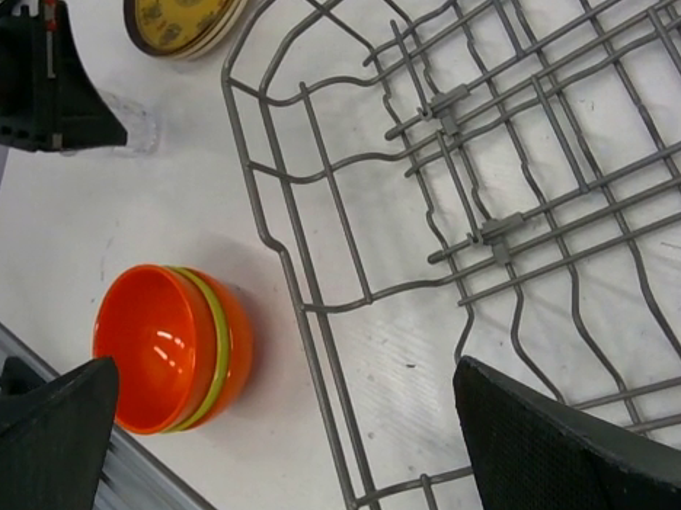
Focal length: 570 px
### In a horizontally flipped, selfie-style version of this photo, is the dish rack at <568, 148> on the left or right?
left

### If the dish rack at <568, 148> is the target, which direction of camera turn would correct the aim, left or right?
right

